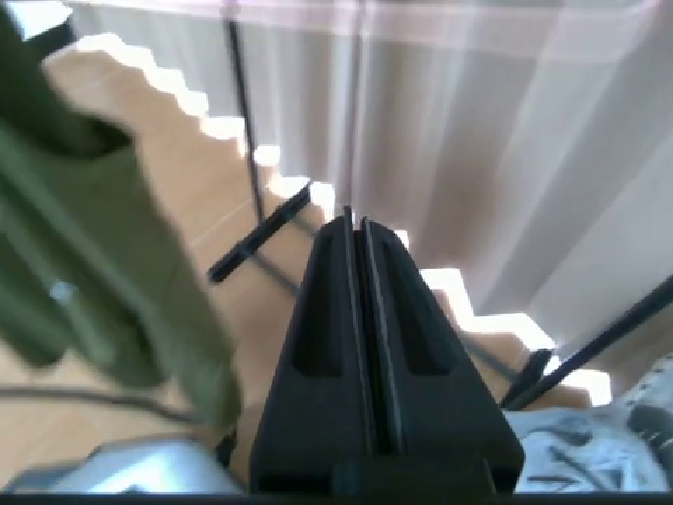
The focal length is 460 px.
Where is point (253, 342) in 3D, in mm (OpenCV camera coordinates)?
(-205, 222, 1116)

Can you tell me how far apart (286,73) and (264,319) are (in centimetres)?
57.7

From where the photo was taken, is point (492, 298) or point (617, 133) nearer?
point (617, 133)

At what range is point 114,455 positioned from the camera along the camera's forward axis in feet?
2.413

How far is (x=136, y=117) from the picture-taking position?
1464 mm

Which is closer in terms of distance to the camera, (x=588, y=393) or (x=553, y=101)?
(x=553, y=101)

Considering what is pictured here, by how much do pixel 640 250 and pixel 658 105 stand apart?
0.262m

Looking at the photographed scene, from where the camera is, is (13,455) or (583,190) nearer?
(583,190)

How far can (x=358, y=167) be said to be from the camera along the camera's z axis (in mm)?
1044

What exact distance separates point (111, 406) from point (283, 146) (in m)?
0.759

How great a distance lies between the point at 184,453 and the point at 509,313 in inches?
30.75

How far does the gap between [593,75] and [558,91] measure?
0.051 metres

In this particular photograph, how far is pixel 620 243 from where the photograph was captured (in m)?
0.776

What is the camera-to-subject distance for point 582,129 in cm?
68.0

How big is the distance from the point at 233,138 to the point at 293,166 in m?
0.296

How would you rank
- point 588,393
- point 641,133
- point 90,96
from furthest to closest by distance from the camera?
point 90,96
point 588,393
point 641,133

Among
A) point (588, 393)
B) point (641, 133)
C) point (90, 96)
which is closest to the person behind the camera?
point (641, 133)

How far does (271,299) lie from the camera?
1165mm

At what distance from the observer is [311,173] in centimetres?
117.6

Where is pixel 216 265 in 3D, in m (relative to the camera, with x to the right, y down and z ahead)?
(-0.317, 0.036, 1.198)

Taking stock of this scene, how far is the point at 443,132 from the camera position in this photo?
832 mm

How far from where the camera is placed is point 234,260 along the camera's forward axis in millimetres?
1211

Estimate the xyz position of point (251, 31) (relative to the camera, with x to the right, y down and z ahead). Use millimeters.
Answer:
(-173, -449, 926)
